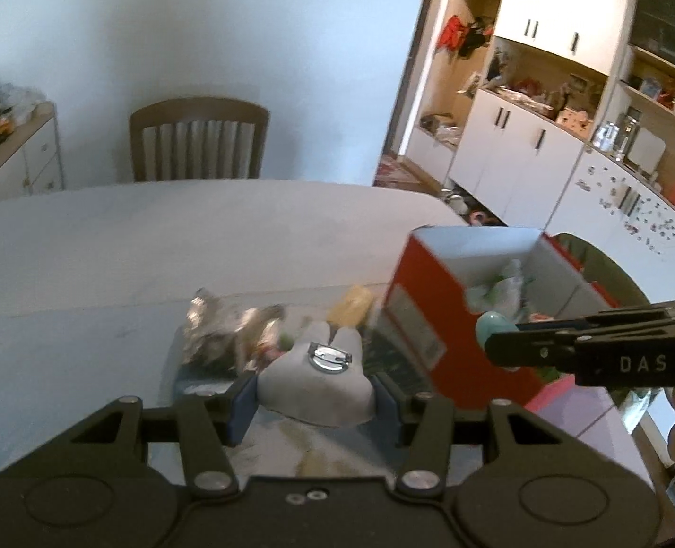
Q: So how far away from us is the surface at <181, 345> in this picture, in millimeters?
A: 302
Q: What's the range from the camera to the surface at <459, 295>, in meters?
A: 0.293
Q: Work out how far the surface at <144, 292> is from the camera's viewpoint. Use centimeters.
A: 34.0
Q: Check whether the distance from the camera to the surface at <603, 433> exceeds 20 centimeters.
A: Yep
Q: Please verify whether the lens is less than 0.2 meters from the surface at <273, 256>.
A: Nope
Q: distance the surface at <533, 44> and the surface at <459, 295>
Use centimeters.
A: 231.0
